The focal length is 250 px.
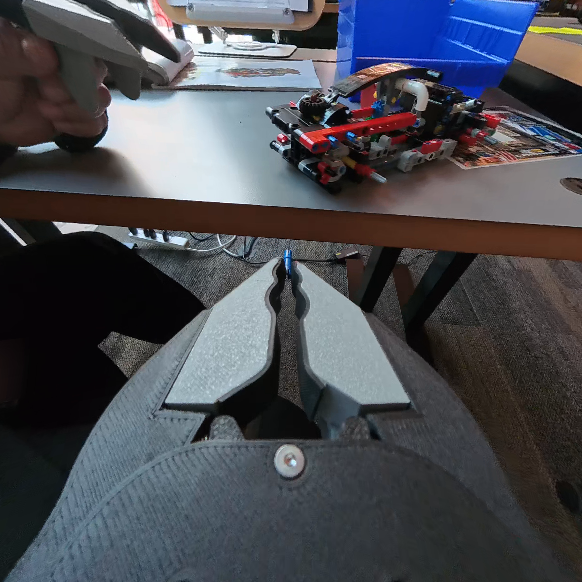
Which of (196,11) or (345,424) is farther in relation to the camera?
(196,11)

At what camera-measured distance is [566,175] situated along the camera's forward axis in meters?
0.24

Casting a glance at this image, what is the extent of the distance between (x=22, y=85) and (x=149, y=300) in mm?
300

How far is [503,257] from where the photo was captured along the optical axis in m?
1.18

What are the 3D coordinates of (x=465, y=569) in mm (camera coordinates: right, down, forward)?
(26, 42, 39)

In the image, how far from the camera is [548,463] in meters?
0.68

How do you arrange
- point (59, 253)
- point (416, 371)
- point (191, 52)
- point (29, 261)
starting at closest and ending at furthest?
point (416, 371) → point (29, 261) → point (59, 253) → point (191, 52)

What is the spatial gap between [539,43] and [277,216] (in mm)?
509

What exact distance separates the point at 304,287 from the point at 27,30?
0.742 feet

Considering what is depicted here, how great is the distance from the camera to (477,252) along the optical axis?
0.21m

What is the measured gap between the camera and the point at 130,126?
0.29 meters

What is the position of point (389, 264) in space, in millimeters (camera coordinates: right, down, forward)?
(276, -76, 707)

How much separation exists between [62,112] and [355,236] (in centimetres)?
26.6

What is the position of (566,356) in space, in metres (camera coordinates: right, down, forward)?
(0.946, 0.224, 0.873)

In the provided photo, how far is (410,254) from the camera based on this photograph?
1.16m

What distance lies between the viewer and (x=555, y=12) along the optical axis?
57.3 centimetres

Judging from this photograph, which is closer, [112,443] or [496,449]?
[112,443]

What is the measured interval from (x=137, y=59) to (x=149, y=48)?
0.115ft

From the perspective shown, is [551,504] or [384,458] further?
[551,504]

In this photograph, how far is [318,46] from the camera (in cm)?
146.9

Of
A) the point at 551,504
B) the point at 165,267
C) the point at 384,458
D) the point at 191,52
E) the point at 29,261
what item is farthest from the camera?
the point at 165,267

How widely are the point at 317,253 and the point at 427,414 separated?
1.12 m

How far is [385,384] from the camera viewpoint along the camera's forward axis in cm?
7.0
